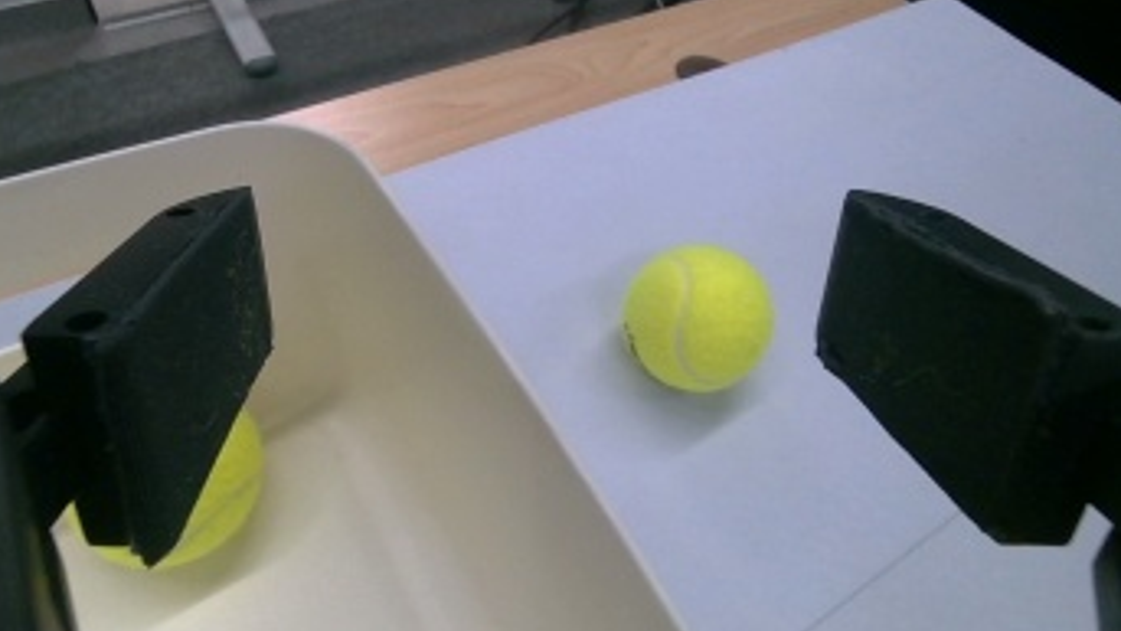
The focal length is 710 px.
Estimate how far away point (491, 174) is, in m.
0.42
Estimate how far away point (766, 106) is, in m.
0.48
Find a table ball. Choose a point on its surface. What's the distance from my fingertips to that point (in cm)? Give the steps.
Where the fingertips would meet: at (530, 260), depth ~ 10.8 cm
Table ball: at (697, 318), depth ~ 29.5 cm
Ahead = object depth - fingertip depth = 29.5 - 10.8 = 18.7 cm
Right of the fingertips ~ 7.8 cm
Down from the fingertips ~ 1.6 cm
Straight-line distance = sqrt(ahead**2 + right**2 + down**2) = sqrt(18.7**2 + 7.8**2 + 1.6**2) = 20.3 cm
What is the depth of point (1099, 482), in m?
0.07
